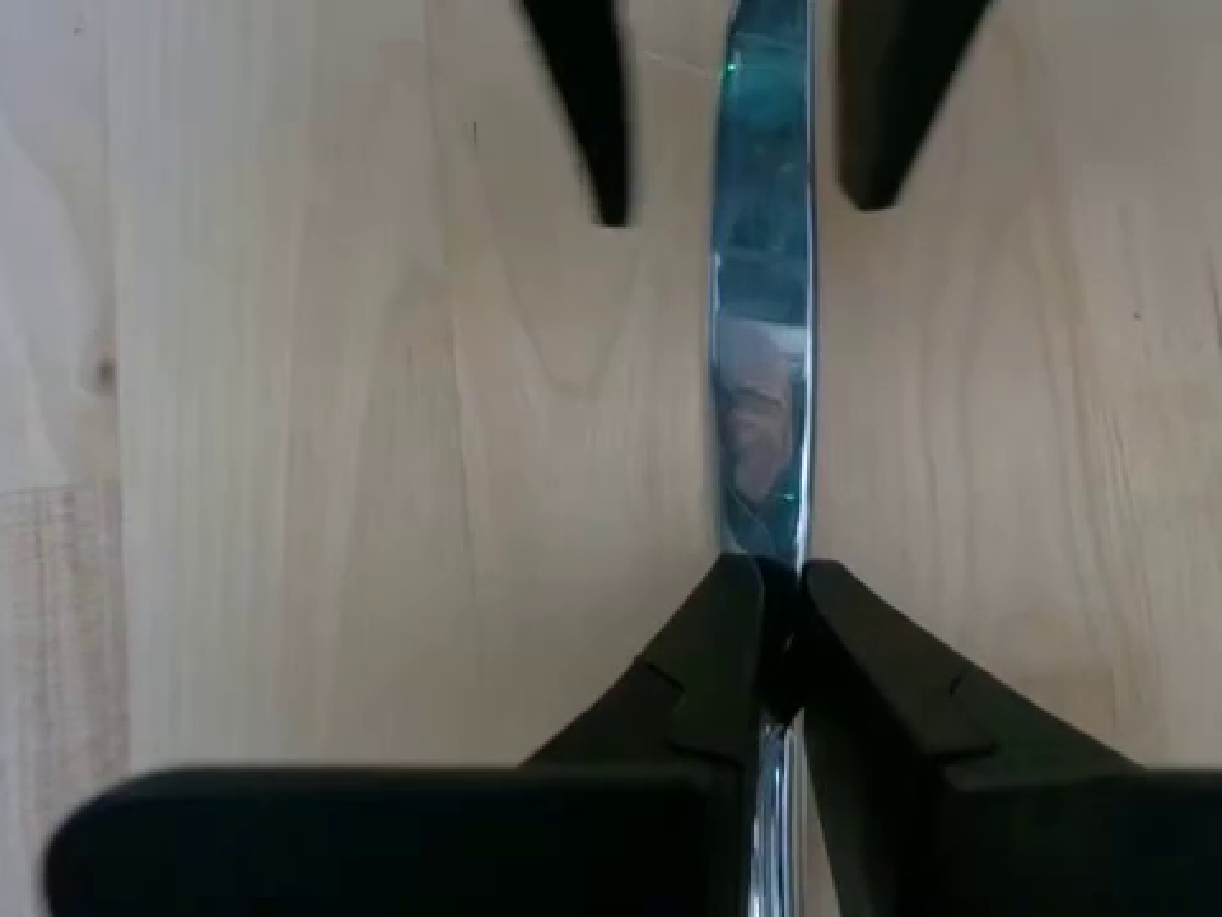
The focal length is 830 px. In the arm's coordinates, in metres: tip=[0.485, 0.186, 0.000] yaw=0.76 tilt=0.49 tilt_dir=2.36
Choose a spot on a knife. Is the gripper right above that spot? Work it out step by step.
Knife: pixel (757, 383)
Going straight down, the gripper lands at: (781, 594)
Error right in the image ≈ -0.004 m
Error up in the image ≈ 0.028 m
Image right, in the arm's axes = (cos(yaw), sin(yaw)) = (cos(0.76), sin(0.76)) = (0.725, 0.689)
Image up, in the arm's axes = (-sin(yaw), cos(yaw)) = (-0.689, 0.725)
Move = error right × image right + error up × image up = -0.004 × (0.725, 0.689) + 0.028 × (-0.689, 0.725) = (-0.022, 0.018) m
Target = tip + move = (0.485, 0.186) + (-0.022, 0.018) = (0.463, 0.204) m
Distance to move = √((-0.022)² + 0.018²) = 0.028 m
Lined up (within 0.02 m)? 0.028 ≥ 0.02, so no
